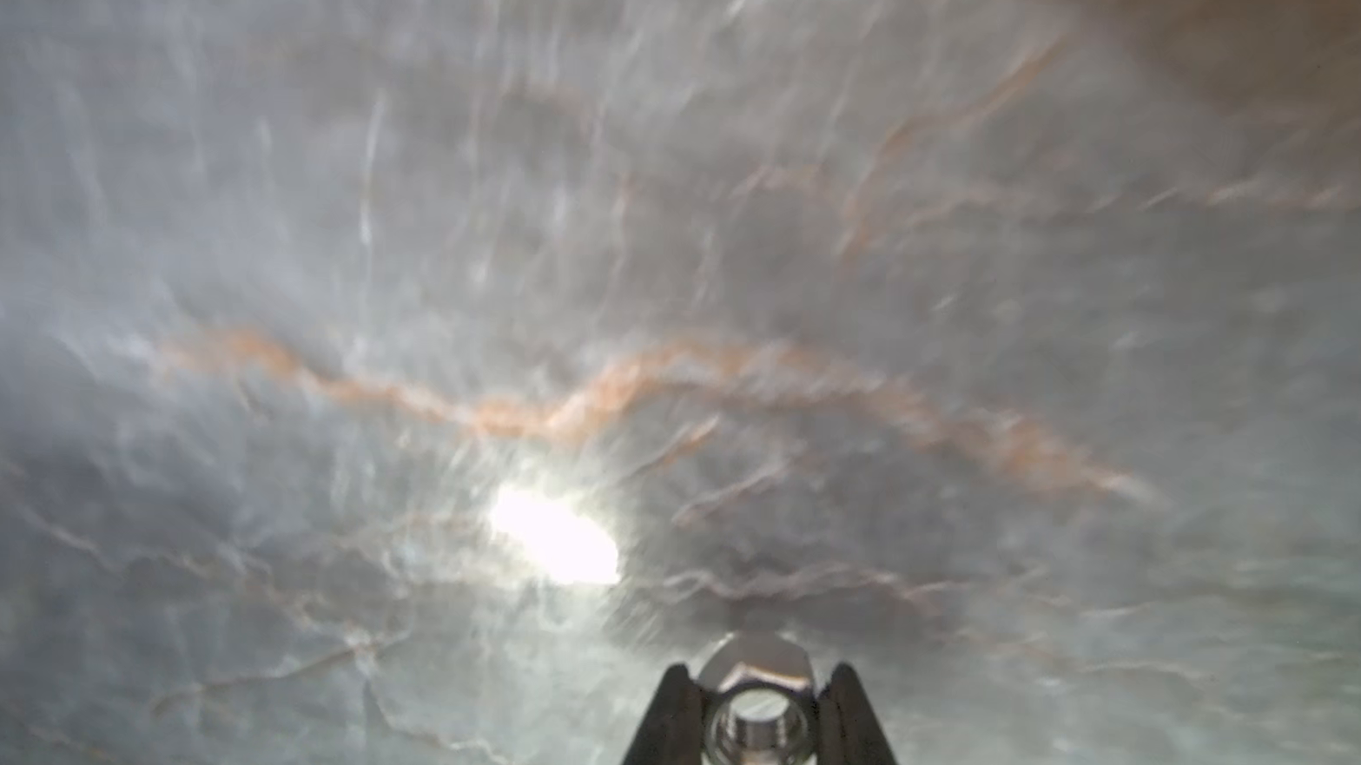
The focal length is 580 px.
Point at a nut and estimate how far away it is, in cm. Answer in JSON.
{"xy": [756, 677], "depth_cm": 8.8}
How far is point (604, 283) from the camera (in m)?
0.095
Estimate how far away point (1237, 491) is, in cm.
10.2
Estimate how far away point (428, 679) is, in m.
0.108
